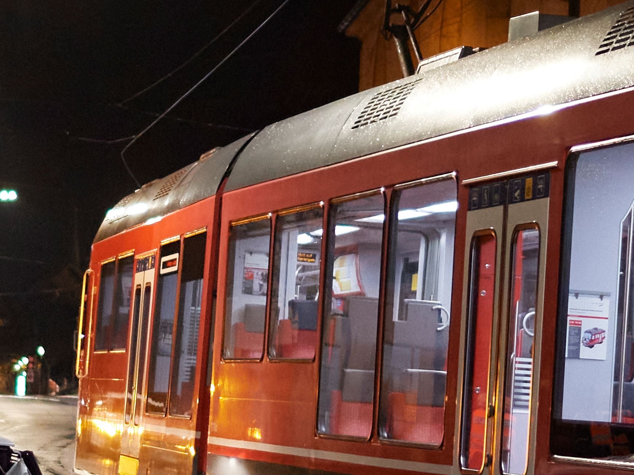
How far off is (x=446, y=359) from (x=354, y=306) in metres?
1.43

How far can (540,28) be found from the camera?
1032 centimetres

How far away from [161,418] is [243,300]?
248cm

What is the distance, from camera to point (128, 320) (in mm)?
17013

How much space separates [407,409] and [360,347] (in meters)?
0.88

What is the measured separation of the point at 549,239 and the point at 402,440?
2.00m

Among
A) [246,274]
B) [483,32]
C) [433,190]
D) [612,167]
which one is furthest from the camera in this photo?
[483,32]

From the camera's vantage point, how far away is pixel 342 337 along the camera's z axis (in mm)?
11283

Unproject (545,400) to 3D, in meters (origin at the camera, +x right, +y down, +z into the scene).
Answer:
(1.26, 0.91, 8.71)

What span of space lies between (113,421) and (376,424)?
704cm

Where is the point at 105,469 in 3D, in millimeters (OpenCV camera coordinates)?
(-2389, 2642, 17157)

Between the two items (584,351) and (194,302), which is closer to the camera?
(584,351)

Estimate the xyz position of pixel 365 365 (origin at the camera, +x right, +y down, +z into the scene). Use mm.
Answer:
(342, 910, 10921)

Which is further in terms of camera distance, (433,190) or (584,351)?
(433,190)

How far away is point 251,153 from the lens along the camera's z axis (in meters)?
13.8

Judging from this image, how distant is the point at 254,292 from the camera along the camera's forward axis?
1301cm

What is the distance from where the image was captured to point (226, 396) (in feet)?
43.6

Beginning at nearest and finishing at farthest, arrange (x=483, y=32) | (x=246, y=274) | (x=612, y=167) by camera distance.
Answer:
(x=612, y=167)
(x=246, y=274)
(x=483, y=32)

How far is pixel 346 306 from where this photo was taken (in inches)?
443

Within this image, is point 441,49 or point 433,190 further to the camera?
point 441,49

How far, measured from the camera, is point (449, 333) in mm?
9875

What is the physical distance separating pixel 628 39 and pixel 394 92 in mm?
2998

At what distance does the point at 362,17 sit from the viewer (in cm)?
3687
